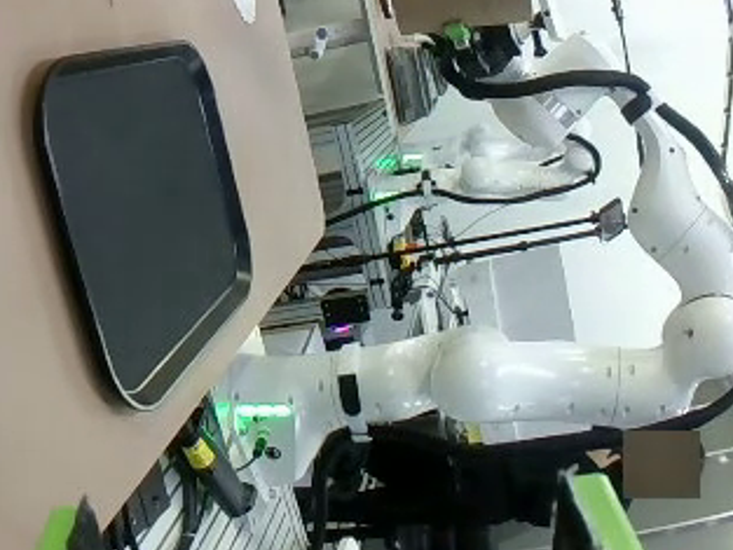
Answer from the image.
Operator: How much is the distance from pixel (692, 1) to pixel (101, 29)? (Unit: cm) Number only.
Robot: 353.6
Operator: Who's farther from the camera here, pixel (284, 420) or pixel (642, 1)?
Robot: pixel (642, 1)
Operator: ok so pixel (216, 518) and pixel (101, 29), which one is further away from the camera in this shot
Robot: pixel (216, 518)
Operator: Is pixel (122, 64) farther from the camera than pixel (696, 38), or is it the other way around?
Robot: pixel (696, 38)
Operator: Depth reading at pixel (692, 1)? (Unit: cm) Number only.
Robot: 357.8
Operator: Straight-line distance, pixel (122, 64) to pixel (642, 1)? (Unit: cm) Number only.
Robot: 339.0
